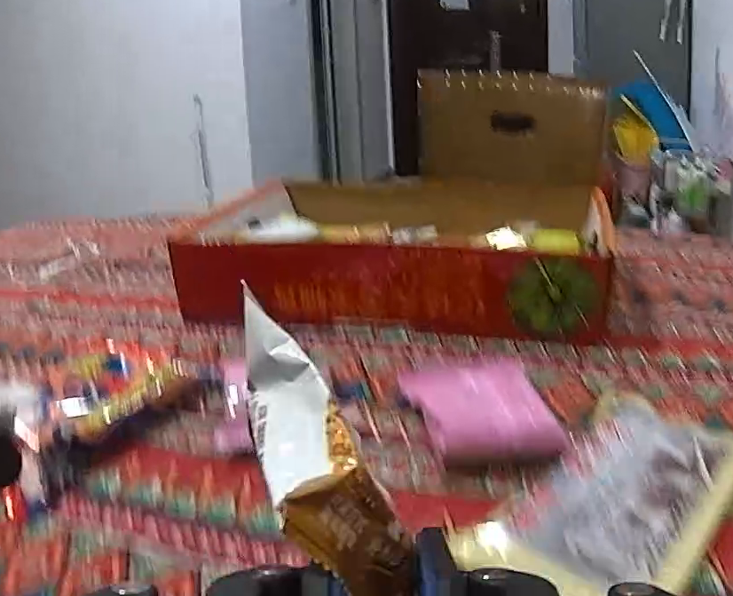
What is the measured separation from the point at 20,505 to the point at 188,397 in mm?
128

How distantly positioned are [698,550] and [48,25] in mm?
3647

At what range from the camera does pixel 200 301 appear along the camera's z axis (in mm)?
498

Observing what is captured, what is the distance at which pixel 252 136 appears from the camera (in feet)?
9.699

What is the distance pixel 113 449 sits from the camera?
338 mm

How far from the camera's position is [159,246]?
72.7cm

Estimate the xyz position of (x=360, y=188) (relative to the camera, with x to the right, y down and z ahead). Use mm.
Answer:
(-6, -110, 659)

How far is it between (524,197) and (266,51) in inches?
106.52

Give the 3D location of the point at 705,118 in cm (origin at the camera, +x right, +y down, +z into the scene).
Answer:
(133.9, -75.9, 233.9)

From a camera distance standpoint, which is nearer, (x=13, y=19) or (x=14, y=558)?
(x=14, y=558)

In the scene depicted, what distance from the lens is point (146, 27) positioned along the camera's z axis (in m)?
2.844

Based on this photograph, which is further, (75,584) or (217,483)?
(217,483)

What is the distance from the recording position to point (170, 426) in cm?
35.9

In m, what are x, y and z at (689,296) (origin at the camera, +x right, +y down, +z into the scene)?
(0.272, -0.008, 0.511)

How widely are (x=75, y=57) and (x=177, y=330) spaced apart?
3.121 metres

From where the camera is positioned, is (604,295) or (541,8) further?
(541,8)

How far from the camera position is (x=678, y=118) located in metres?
2.233

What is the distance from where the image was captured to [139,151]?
121.45 inches

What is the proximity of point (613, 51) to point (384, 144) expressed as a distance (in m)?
2.324

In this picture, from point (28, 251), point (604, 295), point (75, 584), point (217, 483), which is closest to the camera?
point (75, 584)

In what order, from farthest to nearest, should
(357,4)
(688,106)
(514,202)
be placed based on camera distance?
1. (357,4)
2. (688,106)
3. (514,202)

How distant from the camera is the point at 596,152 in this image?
1218 mm

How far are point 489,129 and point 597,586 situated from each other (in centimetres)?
116.5
